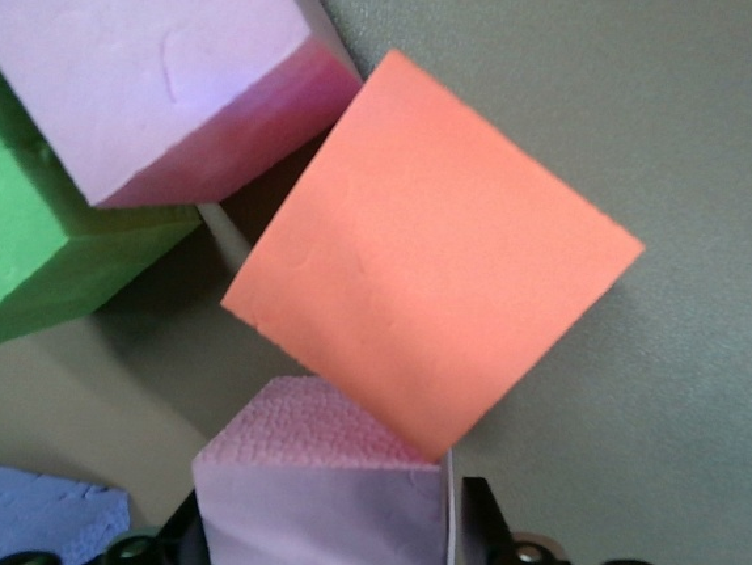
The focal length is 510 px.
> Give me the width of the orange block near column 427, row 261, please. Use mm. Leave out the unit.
58
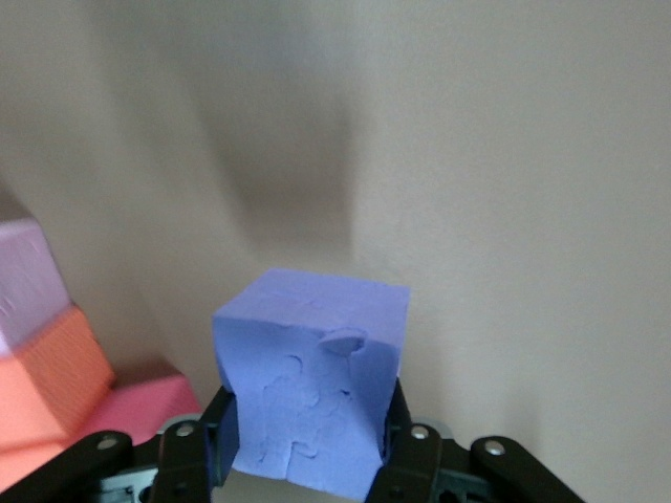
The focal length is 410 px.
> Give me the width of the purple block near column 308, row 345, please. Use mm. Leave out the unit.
57
